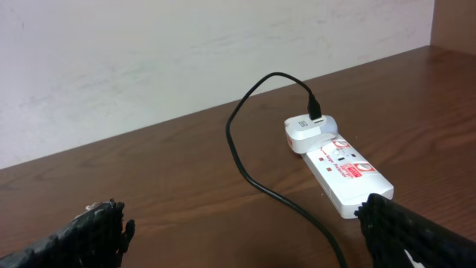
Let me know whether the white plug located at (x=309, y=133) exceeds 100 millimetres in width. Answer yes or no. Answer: No
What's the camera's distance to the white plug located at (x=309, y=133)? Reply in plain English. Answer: Estimated at 333 millimetres.
